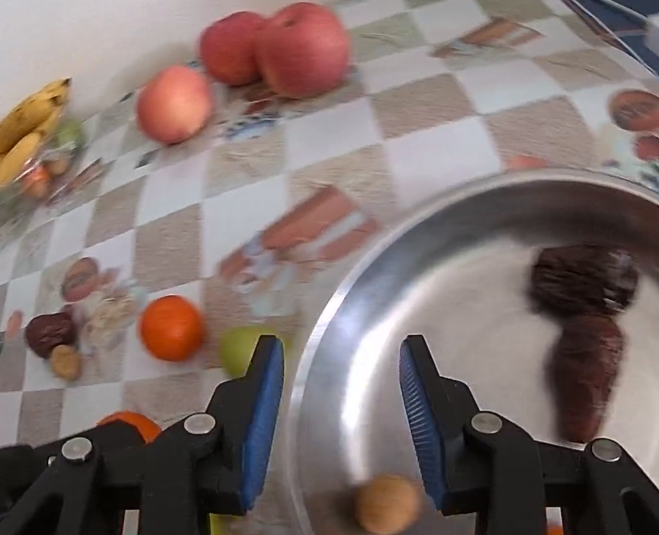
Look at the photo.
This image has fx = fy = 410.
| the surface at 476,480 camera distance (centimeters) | 7 |
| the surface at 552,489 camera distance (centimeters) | 6 |
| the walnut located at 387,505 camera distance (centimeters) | 14 |
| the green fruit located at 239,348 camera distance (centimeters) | 19 |
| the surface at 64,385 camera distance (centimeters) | 25 |
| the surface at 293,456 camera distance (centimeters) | 15 |
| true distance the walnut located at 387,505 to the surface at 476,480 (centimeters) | 9 |
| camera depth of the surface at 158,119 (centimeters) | 31 |
